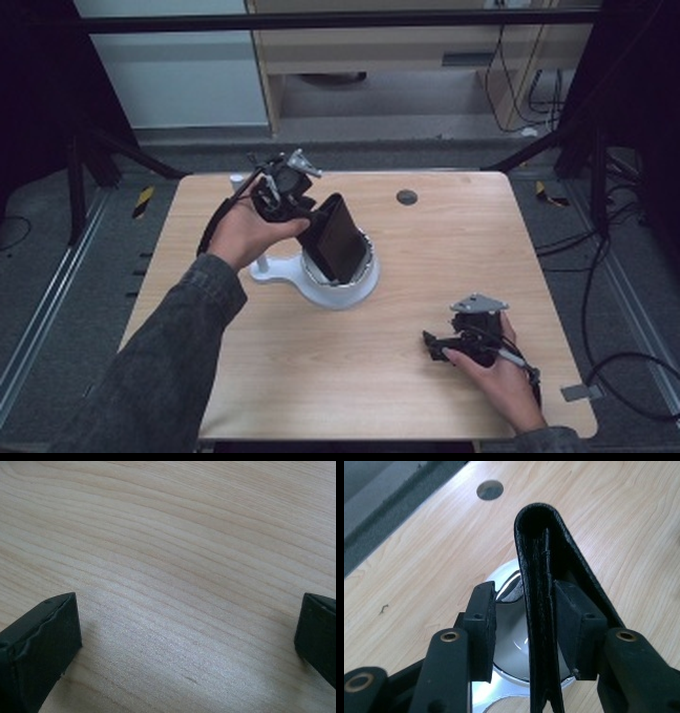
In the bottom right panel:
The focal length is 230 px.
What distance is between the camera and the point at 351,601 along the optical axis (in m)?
0.348

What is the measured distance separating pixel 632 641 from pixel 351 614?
0.393m

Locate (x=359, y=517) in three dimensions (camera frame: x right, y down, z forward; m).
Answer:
(-0.807, -0.369, 1.160)

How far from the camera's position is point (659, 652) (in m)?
0.284

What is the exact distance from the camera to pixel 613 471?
39.9cm

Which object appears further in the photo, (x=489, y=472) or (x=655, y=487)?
(x=489, y=472)

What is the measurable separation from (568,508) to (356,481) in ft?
4.603

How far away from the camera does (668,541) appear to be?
340 mm

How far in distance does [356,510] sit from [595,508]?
129.3cm

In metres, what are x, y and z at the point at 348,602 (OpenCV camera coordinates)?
(-0.259, 0.024, 0.348)

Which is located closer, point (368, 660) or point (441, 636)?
point (441, 636)

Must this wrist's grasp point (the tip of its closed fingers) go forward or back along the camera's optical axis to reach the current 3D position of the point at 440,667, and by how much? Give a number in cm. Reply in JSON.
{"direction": "back", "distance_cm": 5.6}

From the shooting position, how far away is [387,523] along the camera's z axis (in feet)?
3.721

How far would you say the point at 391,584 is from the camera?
354 mm

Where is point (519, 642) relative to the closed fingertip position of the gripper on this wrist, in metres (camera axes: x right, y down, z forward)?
(0.005, 0.061, 0.169)

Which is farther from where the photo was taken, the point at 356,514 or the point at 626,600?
the point at 356,514

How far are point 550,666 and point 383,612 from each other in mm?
318

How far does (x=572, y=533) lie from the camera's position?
0.358m

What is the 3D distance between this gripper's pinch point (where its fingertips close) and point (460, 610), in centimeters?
22.8

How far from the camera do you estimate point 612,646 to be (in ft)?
0.223

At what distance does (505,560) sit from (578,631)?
0.924ft

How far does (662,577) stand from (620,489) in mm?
162

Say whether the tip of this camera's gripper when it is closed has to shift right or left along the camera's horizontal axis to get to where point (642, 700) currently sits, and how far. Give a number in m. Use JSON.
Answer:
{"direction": "right", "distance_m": 0.024}

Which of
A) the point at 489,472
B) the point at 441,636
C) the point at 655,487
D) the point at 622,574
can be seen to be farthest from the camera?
the point at 489,472

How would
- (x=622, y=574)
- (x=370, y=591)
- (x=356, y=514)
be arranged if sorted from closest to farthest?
(x=622, y=574), (x=370, y=591), (x=356, y=514)

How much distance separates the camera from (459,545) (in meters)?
0.370

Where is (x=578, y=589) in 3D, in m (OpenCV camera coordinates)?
(0.027, 0.001, 0.096)
